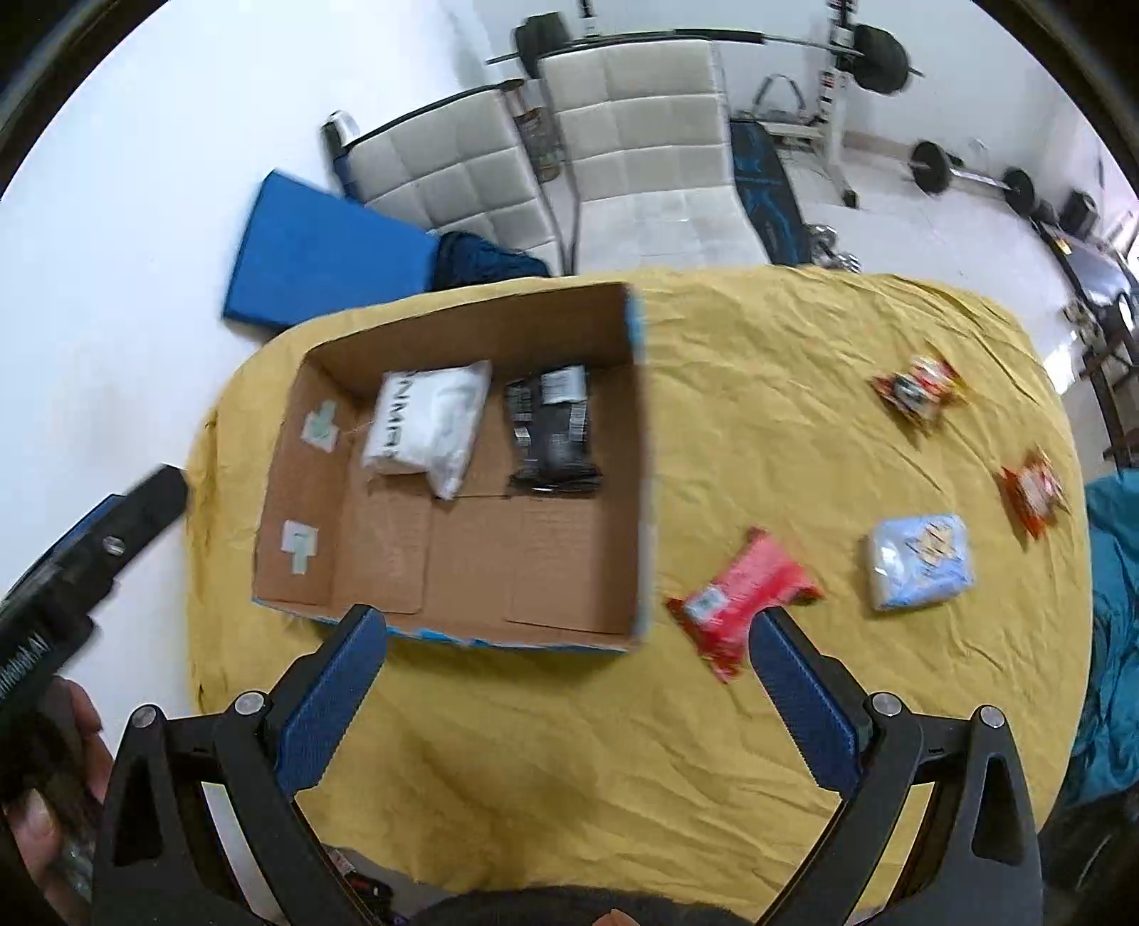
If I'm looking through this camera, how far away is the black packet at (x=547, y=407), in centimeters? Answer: 37.0 centimeters
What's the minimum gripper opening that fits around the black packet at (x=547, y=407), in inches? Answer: 2.5 inches
